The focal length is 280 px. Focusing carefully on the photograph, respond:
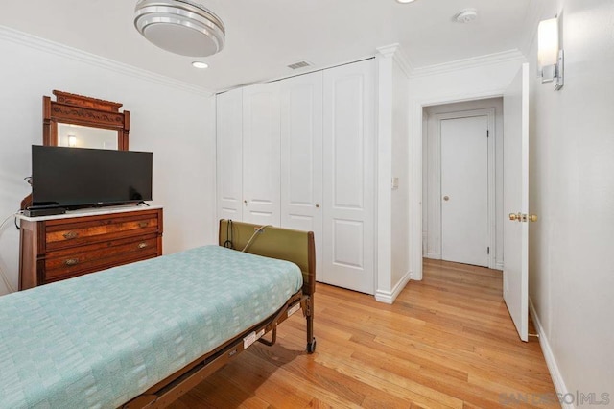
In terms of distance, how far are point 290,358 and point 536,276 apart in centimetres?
214

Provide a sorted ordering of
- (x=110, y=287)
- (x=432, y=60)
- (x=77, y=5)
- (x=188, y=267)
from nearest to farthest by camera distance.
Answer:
(x=110, y=287) → (x=188, y=267) → (x=77, y=5) → (x=432, y=60)

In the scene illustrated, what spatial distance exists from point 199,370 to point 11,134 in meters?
2.92

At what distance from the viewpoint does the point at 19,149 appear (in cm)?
260

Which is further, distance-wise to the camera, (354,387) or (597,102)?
(354,387)

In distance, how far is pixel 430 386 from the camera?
5.50 feet

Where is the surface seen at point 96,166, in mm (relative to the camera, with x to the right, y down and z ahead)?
(-2082, -375, 2785)

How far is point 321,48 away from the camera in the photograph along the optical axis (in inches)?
110

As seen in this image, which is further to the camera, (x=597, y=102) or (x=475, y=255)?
(x=475, y=255)

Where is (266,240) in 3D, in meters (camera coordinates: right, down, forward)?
(-0.31, 0.27, 2.14)

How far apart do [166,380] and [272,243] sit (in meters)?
1.12

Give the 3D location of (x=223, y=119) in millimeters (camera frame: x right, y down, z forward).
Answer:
(-1238, -1252, 4156)

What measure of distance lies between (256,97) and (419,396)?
3.57 meters

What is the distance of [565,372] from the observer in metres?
1.52

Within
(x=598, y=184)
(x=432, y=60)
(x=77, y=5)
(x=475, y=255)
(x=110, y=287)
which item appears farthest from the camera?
(x=475, y=255)

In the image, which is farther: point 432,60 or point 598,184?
point 432,60

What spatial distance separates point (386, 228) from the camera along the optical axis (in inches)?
112

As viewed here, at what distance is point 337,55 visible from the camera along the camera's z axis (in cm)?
292

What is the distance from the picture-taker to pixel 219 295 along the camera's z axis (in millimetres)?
1369

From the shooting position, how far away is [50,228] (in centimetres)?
232

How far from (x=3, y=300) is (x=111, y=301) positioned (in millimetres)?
527

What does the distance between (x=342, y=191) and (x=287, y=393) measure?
2025 millimetres

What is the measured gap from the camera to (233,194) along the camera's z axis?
4113mm
